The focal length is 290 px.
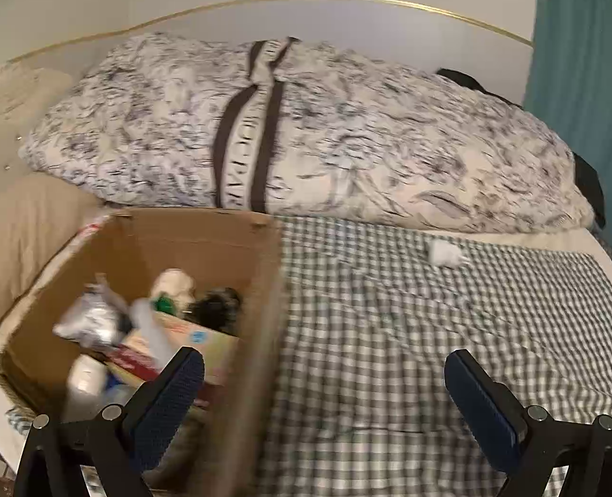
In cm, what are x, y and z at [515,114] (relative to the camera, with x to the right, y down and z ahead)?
(60.7, -41.1, 64.0)

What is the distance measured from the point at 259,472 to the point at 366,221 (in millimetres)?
449

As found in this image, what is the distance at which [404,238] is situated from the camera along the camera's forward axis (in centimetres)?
52.5

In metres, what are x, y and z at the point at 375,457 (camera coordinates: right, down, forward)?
(0.067, 0.208, 0.234)

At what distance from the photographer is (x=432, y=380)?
301mm

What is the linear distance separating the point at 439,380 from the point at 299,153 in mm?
454

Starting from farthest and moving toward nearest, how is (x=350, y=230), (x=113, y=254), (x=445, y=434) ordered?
(x=350, y=230), (x=113, y=254), (x=445, y=434)

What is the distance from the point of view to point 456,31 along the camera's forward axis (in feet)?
2.842

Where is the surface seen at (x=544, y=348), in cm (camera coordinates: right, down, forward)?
(35.2, 14.3, 30.9)

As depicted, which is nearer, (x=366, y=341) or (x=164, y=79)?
(x=366, y=341)

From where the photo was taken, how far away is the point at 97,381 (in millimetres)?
226

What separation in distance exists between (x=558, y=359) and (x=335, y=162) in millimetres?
513

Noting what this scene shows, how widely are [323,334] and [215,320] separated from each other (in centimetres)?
13.7

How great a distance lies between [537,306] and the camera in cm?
38.4

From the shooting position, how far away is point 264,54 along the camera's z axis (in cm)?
71.5

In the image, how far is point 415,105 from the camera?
609mm

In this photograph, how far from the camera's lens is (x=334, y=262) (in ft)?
1.503

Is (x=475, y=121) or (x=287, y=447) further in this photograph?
(x=475, y=121)

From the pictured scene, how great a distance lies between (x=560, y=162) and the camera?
583mm

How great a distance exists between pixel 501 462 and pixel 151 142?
688mm

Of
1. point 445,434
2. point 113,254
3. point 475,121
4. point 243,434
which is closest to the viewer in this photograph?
point 243,434

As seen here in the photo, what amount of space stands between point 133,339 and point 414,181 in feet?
1.676

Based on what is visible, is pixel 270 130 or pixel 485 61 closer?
pixel 270 130
